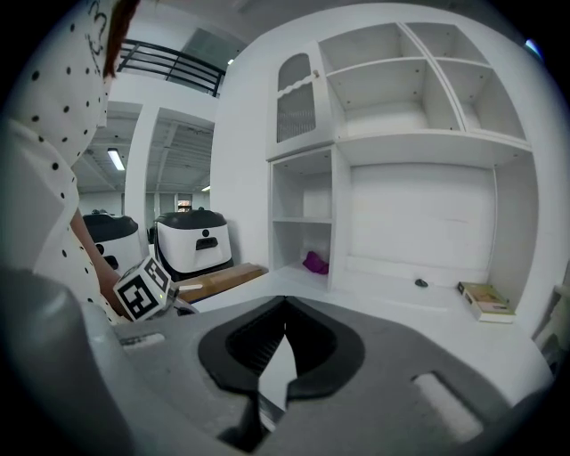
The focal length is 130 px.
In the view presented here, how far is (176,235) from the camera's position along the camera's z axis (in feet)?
2.326

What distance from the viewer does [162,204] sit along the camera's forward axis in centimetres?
398.2

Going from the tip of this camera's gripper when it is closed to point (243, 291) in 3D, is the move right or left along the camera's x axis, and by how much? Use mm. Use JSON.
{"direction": "left", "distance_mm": 145}

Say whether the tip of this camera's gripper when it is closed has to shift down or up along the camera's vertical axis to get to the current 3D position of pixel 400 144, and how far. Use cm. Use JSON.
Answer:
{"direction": "up", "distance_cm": 31.6}

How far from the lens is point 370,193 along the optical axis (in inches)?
20.89

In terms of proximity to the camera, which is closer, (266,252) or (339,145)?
(339,145)

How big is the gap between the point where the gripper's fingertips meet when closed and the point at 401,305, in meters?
0.453

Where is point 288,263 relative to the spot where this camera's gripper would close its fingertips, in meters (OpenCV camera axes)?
(0.013, 0.124, 0.568)

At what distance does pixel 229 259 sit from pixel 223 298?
0.709m

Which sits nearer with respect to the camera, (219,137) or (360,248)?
(360,248)

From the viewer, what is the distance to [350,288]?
1.455ft

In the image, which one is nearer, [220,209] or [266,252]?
[266,252]

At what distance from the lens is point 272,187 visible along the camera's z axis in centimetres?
55.1

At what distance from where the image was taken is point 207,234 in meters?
0.861

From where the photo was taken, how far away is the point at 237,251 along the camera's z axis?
120.5cm

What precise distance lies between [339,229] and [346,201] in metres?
0.144

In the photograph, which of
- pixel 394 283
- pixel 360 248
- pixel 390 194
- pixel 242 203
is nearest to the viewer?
pixel 394 283

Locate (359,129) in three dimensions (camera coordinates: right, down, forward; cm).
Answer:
(34.1, -46.7, 50.5)

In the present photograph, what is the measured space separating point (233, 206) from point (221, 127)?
42.87 inches

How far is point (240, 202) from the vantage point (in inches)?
43.65

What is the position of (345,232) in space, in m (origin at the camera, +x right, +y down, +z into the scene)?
(0.225, 0.014, 0.496)

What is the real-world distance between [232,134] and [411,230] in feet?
5.227

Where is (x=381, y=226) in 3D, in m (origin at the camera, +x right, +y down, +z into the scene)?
(0.410, -0.008, 0.514)

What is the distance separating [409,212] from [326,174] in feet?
1.381

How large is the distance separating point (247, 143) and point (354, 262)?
1.162m

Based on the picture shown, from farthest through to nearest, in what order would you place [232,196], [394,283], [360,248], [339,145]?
[232,196] → [360,248] → [394,283] → [339,145]

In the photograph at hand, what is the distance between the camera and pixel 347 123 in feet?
1.732
